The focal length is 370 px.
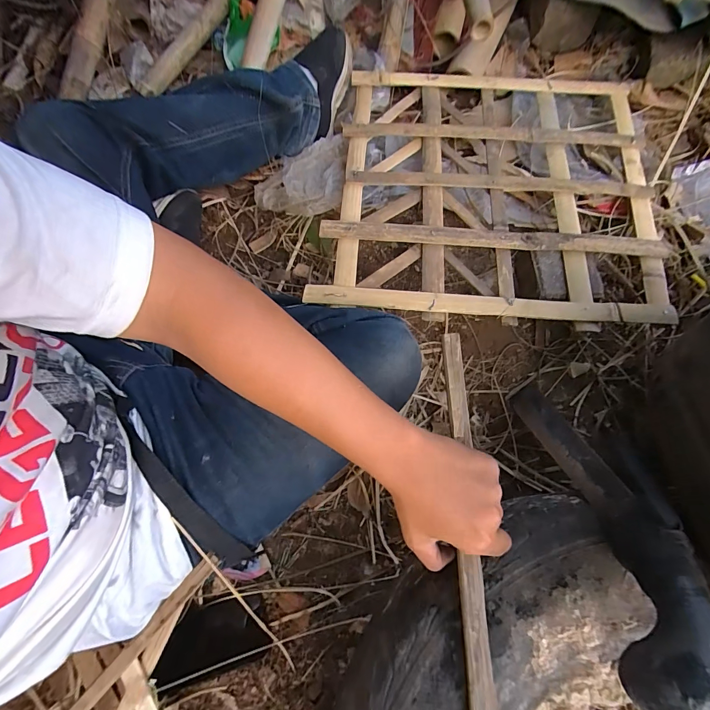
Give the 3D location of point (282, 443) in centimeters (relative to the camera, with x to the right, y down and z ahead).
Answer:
(-7.9, 9.7, 39.8)

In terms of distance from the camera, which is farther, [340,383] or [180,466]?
[180,466]

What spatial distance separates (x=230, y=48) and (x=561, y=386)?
2.986 ft

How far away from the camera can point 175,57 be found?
753mm

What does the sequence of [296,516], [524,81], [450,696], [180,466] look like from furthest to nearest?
[524,81] → [296,516] → [180,466] → [450,696]

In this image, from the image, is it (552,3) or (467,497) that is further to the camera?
(552,3)

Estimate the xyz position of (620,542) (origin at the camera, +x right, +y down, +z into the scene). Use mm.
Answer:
(210, 148, 289)

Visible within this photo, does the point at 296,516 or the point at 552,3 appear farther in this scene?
the point at 552,3

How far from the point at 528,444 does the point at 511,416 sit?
4.5 centimetres

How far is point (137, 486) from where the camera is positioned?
0.365 m

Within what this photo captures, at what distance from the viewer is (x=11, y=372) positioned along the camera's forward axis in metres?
0.231

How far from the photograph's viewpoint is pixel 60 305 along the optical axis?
0.209 m

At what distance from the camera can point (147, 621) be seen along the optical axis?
393 mm

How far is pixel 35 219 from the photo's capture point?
0.620 feet

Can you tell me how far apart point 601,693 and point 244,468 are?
1.248 ft

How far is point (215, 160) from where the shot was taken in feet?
1.987

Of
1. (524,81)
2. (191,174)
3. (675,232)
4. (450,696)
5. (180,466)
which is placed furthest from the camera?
(524,81)

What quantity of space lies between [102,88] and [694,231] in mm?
1128

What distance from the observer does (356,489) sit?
1.696ft

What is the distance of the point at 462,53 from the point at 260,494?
101.0 centimetres

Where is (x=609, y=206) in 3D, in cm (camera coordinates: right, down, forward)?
(46.0, -26.8, 66.2)

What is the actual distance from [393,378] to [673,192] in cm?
69.3

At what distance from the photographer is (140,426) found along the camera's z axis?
391mm
